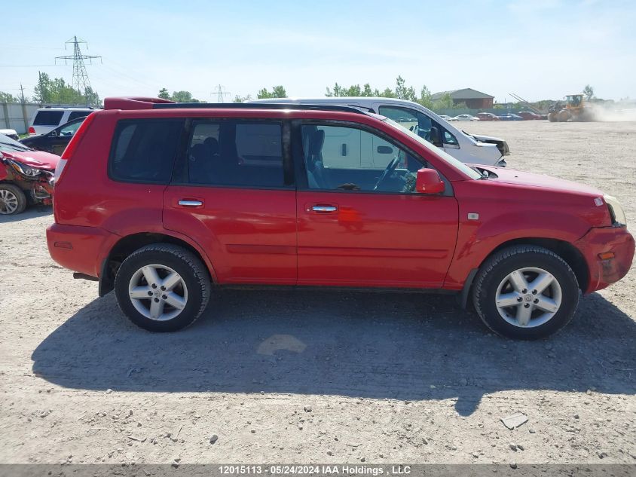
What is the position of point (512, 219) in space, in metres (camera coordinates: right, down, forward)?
(1.54, -0.15, 3.79)

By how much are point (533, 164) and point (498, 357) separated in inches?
556

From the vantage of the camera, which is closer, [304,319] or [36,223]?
[304,319]

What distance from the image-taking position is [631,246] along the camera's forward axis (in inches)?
155

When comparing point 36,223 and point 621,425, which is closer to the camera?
point 621,425

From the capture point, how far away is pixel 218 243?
3983 millimetres

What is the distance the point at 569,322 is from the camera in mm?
4225

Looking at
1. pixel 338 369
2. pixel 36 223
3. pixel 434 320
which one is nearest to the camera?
pixel 338 369

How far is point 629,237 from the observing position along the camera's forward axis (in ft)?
13.0

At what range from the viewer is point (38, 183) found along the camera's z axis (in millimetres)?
8926

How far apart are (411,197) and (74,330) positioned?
312 centimetres

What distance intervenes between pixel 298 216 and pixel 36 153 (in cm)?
827

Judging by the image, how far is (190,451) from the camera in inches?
107

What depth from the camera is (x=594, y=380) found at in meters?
3.39

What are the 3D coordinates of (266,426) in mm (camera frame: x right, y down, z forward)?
(-315, 1148, 2916)

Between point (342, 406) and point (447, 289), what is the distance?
147cm

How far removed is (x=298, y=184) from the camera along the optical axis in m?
3.92

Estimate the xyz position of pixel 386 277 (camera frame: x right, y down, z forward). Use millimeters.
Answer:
(570, 327, 3996)

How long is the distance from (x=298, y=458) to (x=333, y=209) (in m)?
1.90

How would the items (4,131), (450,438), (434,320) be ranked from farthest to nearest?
(4,131) > (434,320) > (450,438)

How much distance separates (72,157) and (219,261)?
1.53 meters

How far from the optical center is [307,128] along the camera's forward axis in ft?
13.2

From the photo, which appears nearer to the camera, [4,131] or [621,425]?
[621,425]
